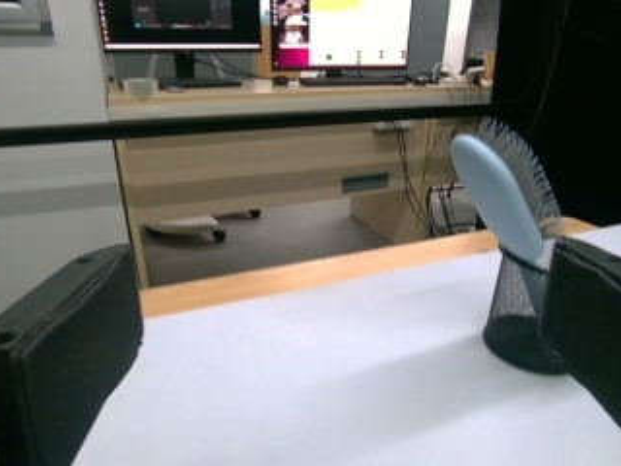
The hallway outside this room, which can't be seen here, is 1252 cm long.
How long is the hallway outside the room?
The hallway is 1252 cm long.
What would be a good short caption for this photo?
A blue hairbrush rests in a mesh holder in an office.
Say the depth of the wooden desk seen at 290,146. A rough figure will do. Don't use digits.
one hundred fifty-three centimetres
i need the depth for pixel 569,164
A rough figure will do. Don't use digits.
one hundred fifty-five centimetres
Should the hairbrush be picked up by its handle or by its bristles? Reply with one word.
Handle
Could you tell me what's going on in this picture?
A light blue hairbrush stands in a black mesh holder on a white surface between two dark gripper fingers, with computer monitors on a desk in the background.
